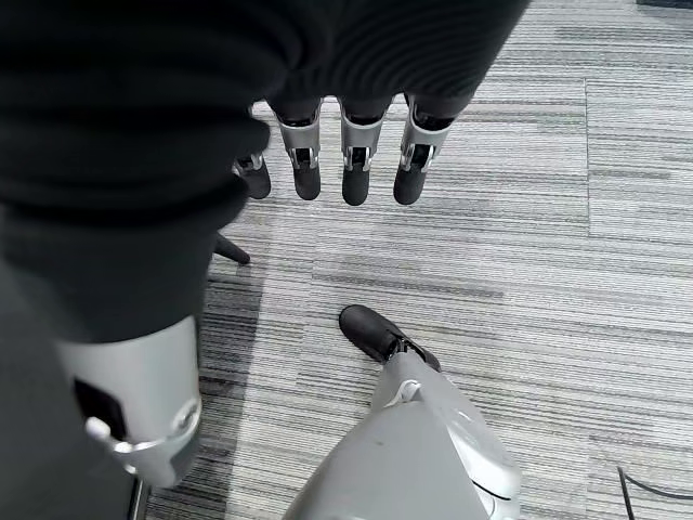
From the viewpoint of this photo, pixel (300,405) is 58.5 cm away.
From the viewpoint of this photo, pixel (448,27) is 6.6 cm away.
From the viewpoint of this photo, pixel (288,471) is 56.7 cm away.
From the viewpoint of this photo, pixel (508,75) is 65.0 cm away.
